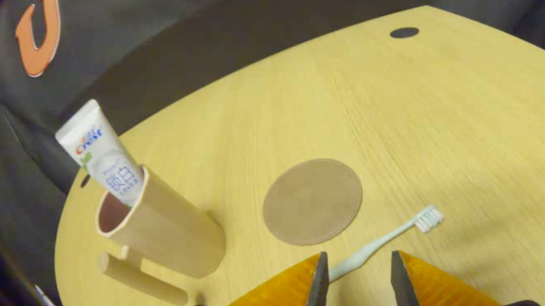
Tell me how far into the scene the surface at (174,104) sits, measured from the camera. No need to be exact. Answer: 0.61 meters.
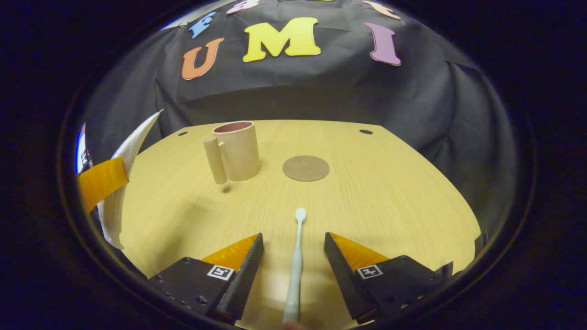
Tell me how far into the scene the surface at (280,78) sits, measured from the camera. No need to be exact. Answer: 0.53 meters.
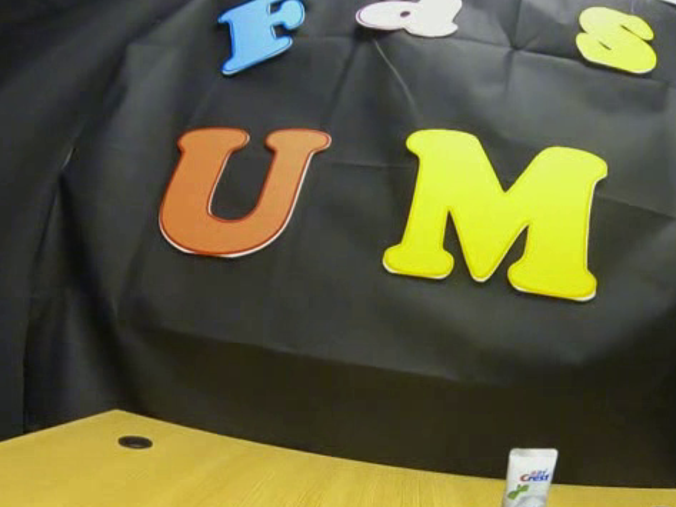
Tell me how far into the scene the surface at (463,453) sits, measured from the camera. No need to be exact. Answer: 0.64 meters.
